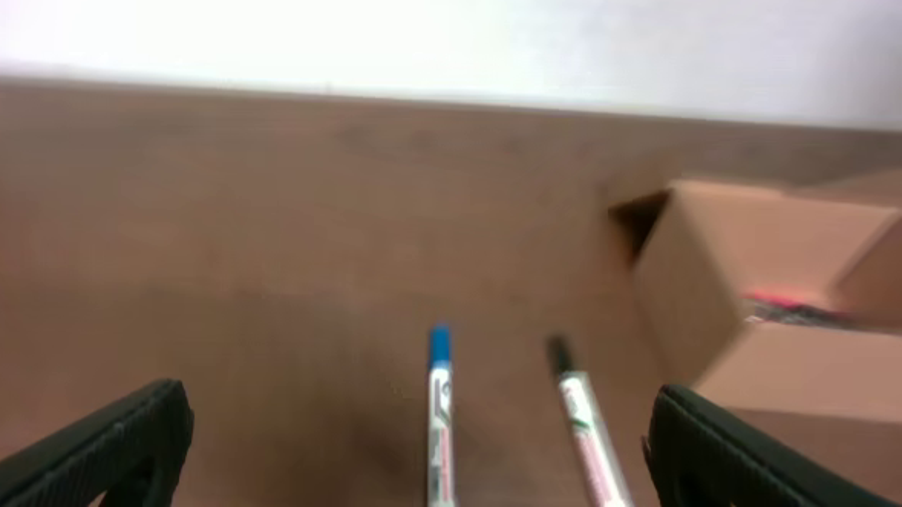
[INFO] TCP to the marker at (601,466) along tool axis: 15.8 cm
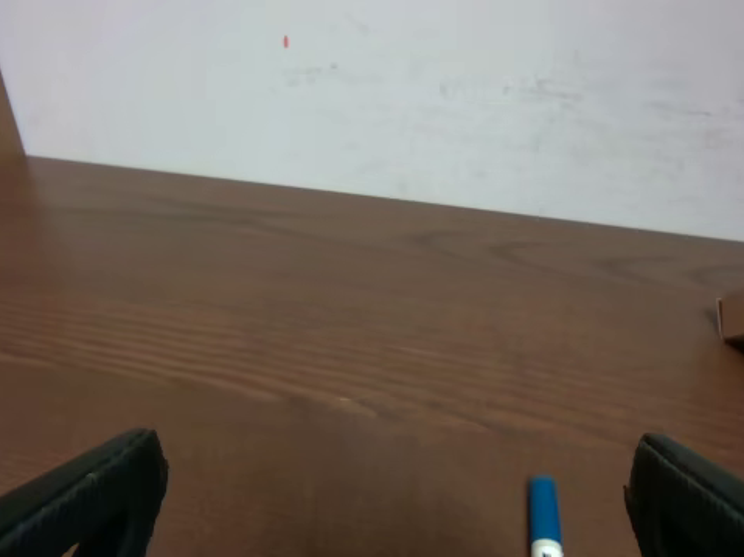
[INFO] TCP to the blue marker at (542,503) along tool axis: 11.8 cm
